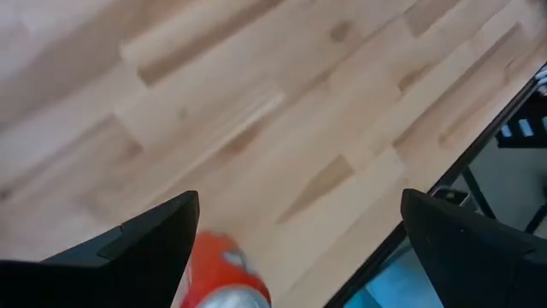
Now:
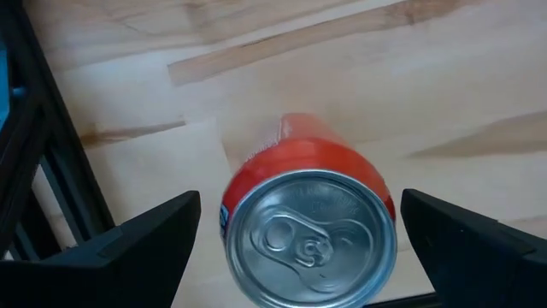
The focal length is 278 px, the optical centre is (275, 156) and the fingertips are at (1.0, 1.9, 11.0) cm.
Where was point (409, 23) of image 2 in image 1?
[237, 153]
